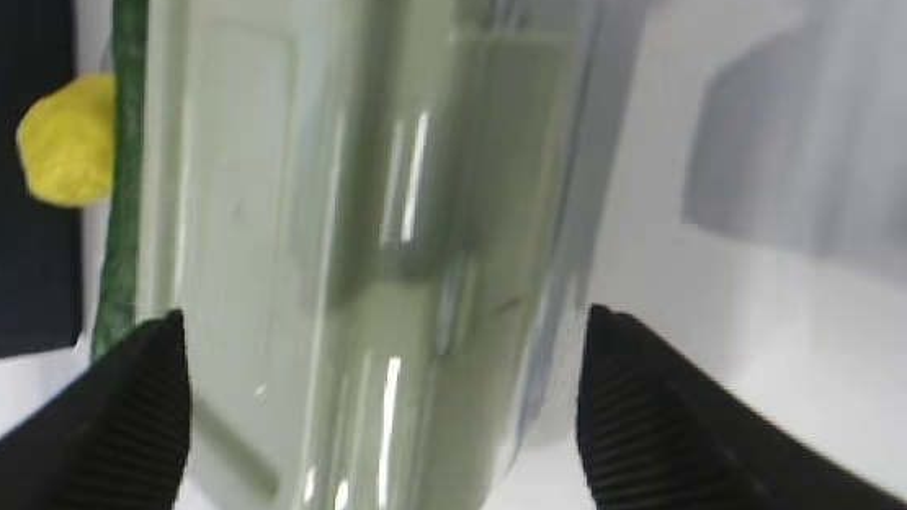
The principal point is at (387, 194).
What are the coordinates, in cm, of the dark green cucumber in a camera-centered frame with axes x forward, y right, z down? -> (24.3, -8.0, 1.9)
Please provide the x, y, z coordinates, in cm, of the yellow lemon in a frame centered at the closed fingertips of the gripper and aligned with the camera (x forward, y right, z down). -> (16.0, -11.1, -4.6)
